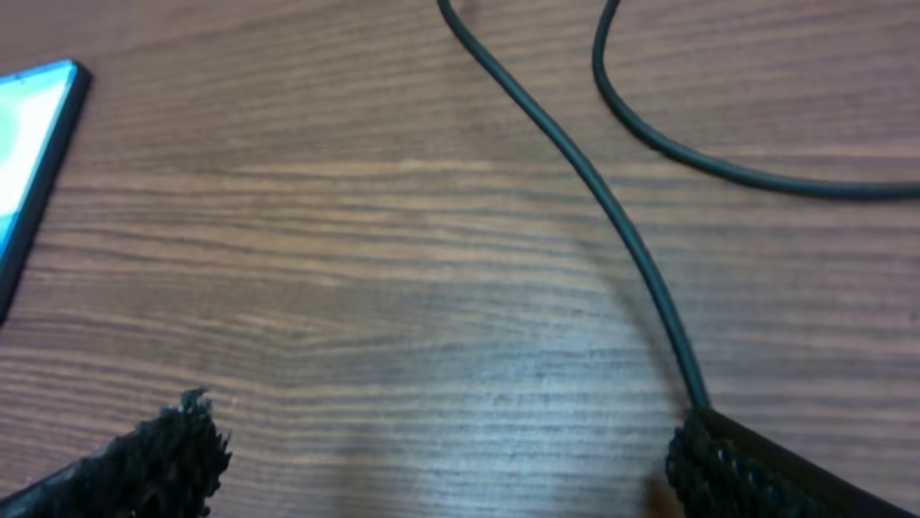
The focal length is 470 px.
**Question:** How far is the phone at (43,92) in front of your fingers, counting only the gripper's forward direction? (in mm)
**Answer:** approx. 186mm

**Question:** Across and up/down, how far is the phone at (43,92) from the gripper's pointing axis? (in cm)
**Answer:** 22.0cm left / 4.8cm up

